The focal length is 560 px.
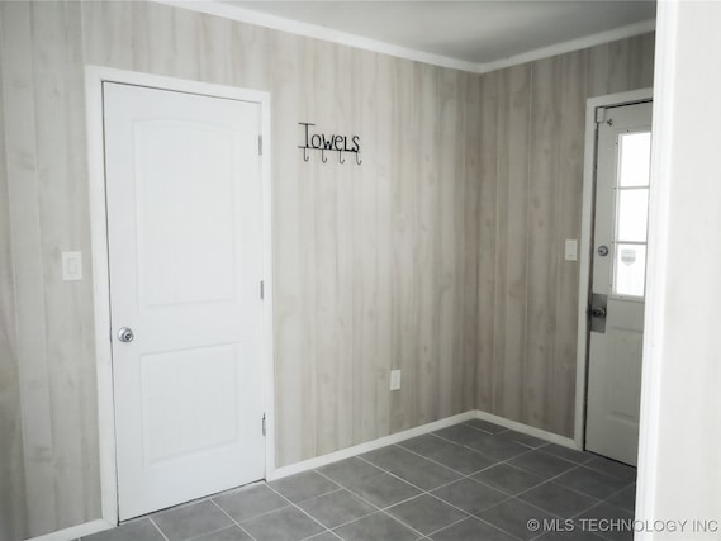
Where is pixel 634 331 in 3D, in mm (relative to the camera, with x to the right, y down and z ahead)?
(1616, 359, 3300)

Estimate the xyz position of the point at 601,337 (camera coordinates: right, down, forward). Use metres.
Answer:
(1.49, 0.42, 3.46)

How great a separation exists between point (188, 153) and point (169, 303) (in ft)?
2.46

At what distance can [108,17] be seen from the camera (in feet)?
8.10

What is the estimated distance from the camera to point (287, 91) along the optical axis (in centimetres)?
307

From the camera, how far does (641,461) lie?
2.97 ft

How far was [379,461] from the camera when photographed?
3394 mm

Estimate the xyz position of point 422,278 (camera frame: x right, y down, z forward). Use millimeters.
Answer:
(424, 52, 3806)

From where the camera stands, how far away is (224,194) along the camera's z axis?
2884 mm

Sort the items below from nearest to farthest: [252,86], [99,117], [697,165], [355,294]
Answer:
[697,165] < [99,117] < [252,86] < [355,294]

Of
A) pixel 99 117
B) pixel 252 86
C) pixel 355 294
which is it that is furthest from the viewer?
pixel 355 294

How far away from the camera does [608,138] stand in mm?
3345

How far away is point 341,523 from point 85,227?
6.00 feet

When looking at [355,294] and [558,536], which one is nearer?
[558,536]

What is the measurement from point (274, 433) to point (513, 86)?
2.76 m

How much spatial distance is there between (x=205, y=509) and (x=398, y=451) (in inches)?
50.4

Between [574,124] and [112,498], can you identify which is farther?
[574,124]

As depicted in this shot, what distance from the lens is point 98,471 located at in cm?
256

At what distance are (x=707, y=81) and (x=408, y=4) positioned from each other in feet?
7.62

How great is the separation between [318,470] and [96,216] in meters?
1.87

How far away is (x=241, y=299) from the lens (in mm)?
2986

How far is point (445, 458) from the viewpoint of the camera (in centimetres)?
345

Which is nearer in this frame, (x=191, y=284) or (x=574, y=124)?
(x=191, y=284)
